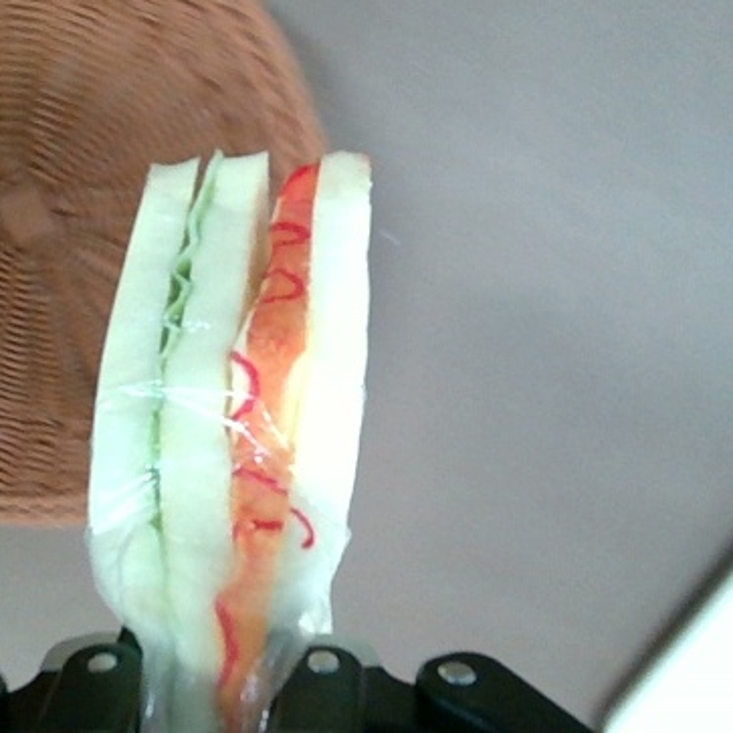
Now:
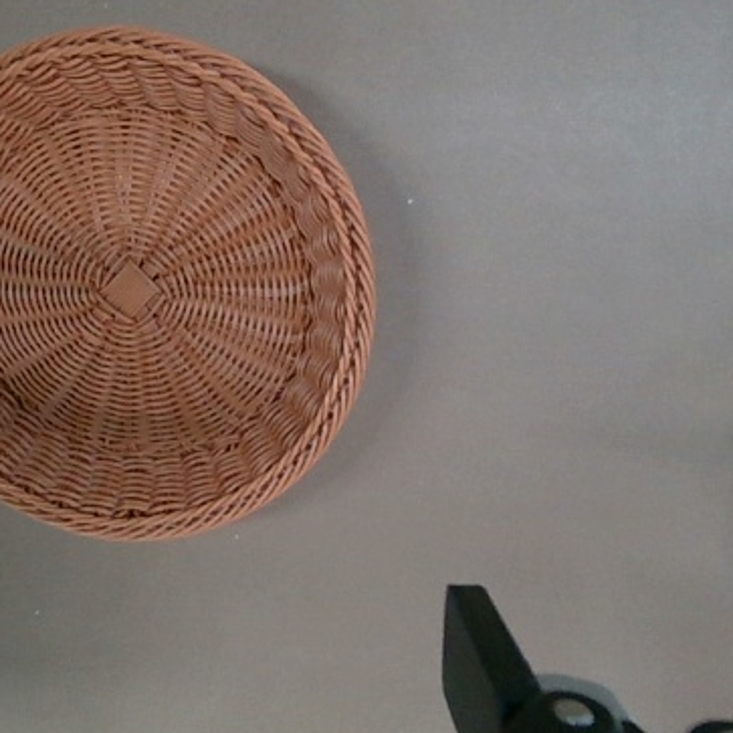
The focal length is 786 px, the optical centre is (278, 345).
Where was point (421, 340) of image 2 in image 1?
hidden
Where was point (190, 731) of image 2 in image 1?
out of view
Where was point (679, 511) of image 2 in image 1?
[537, 662]
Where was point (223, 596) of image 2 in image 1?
[22, 583]
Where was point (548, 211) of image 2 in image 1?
[534, 307]
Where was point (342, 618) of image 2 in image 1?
hidden
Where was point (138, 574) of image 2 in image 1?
out of view
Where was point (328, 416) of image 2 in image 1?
hidden
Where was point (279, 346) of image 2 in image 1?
hidden
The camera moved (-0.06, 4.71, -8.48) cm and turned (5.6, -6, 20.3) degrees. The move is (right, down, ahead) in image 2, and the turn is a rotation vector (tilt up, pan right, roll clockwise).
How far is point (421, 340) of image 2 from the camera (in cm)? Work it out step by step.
Match in image 1: hidden, so can't triangulate
Depth by eye ≈ 48.6 cm
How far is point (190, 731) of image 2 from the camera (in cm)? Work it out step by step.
Match in image 1: out of view, so can't triangulate
Depth by eye ≈ 56.7 cm
